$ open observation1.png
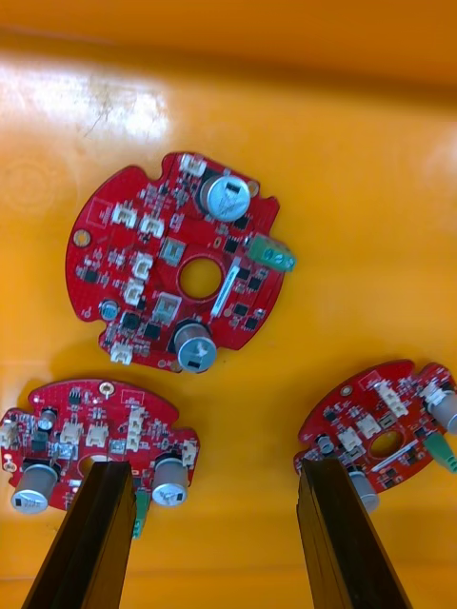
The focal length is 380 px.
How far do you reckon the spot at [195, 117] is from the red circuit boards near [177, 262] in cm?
5.7 cm
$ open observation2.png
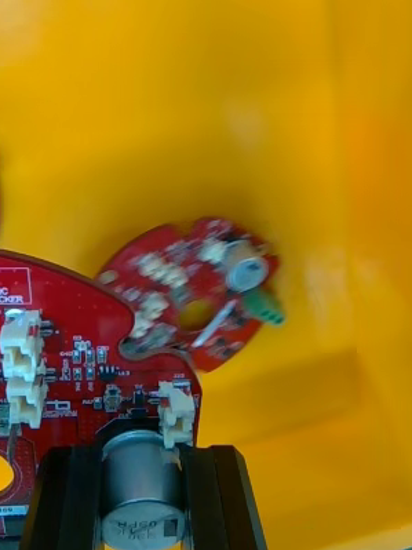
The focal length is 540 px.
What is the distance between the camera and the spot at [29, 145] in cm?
20.2 cm
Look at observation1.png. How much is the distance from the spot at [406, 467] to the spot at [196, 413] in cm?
12.3 cm
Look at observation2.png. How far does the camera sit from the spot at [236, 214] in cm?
24.1 cm
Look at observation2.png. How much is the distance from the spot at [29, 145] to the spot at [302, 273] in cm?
14.0 cm
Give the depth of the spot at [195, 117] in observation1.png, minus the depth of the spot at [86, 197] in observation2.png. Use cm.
-7.3 cm
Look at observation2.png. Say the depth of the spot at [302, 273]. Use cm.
26.6 cm
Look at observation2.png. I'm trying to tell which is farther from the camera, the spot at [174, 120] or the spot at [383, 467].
the spot at [383, 467]
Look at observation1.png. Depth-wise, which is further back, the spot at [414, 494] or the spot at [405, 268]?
the spot at [414, 494]
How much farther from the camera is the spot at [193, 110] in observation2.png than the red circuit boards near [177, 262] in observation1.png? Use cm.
5.9 cm
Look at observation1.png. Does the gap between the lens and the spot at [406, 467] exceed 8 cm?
yes
